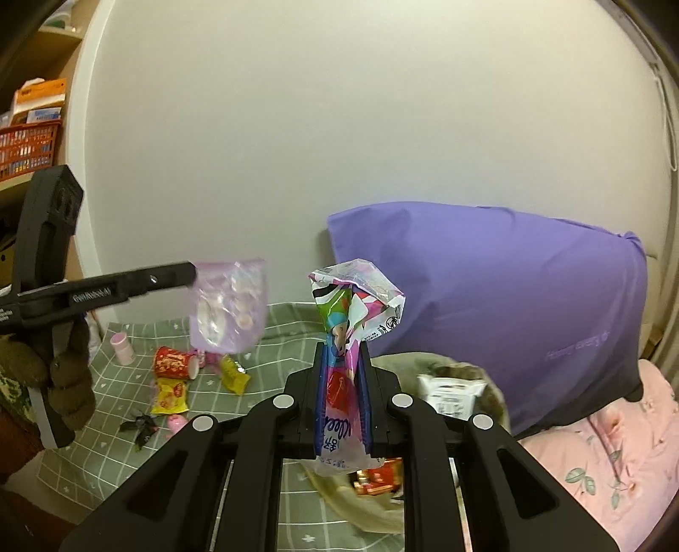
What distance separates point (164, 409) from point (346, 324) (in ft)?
1.461

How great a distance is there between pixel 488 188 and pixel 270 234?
44.3 centimetres

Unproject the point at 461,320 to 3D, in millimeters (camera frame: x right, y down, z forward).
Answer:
(193, 56, 382)

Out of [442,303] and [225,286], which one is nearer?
[225,286]

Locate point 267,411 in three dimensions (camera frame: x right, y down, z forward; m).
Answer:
(-0.021, 0.038, 0.070)

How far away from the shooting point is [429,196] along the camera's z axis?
450mm

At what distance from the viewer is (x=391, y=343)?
0.401 metres

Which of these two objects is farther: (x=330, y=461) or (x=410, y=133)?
(x=410, y=133)

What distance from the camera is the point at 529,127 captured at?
386 millimetres

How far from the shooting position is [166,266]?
0.170 metres

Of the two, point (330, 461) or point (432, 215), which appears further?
point (432, 215)

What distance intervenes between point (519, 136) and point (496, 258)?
300mm

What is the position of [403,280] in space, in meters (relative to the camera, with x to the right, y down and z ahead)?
(0.100, -0.007, 0.400)

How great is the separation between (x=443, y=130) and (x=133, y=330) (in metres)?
0.837

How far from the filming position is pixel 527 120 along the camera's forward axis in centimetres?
37.9

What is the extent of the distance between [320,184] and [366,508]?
1.514ft

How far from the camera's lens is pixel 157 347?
20.16 inches

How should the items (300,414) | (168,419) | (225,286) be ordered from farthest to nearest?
(168,419) → (225,286) → (300,414)

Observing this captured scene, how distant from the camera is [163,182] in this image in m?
0.398

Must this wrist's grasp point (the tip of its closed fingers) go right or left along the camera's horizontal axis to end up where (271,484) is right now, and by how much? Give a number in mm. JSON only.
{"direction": "left", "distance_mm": 17}

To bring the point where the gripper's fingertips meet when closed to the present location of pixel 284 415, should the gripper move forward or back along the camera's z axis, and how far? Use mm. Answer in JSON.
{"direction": "back", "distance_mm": 59}

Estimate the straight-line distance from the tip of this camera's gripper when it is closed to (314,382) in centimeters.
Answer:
4.3

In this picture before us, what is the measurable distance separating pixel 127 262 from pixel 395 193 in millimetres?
601

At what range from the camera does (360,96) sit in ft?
1.207

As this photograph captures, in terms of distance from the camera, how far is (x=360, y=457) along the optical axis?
92 millimetres

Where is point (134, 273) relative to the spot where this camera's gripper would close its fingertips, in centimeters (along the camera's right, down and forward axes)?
(-13.6, -4.4, 0.5)

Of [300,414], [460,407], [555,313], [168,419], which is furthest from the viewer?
[555,313]
